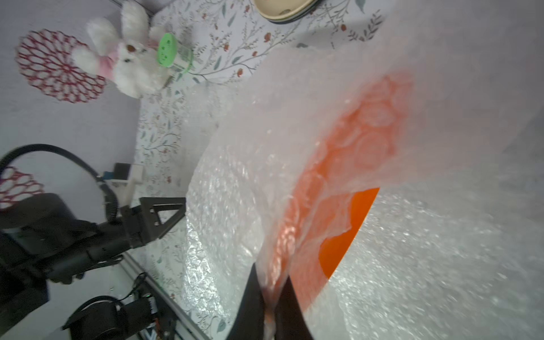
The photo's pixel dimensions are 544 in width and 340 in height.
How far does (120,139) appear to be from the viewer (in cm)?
64.4

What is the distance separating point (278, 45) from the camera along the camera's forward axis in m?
0.313

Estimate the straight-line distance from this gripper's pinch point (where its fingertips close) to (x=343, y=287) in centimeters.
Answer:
18.5

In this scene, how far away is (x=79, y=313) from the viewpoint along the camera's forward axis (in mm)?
360

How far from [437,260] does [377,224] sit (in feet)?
0.185

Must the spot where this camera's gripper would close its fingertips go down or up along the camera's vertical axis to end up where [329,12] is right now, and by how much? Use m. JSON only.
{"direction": "up", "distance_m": 0.253}

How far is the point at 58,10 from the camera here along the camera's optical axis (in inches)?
19.82

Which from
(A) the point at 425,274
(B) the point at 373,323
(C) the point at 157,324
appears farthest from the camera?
(C) the point at 157,324

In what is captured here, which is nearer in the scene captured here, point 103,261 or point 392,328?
point 392,328

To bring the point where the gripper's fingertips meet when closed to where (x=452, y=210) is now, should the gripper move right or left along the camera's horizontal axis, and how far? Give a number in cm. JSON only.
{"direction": "right", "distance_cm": 17.5}

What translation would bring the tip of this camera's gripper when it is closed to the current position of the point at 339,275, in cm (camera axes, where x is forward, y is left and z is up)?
(14.0, -8.6, -7.5)

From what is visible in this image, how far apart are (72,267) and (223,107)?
329 mm

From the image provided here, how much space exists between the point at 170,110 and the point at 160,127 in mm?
63

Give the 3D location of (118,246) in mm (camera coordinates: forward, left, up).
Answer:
(295, 236, -115)

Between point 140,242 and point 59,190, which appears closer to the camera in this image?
point 140,242

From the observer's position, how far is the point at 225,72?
0.384m

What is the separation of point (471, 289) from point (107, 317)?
1.837ft

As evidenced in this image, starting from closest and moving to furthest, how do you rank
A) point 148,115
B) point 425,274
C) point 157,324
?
1. point 425,274
2. point 157,324
3. point 148,115

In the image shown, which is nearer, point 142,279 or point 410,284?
point 410,284

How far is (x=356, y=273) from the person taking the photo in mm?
225

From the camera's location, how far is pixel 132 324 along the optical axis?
0.406 m

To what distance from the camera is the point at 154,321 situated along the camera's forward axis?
1.464 feet

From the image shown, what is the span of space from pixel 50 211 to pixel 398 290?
42.0 centimetres

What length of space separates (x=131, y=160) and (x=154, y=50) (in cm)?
38.3

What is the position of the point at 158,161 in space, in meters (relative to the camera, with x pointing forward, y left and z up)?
(0.521, 0.305, 0.015)

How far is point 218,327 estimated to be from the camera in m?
0.349

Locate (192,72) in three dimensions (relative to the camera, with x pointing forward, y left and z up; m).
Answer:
(0.454, 0.184, 0.213)
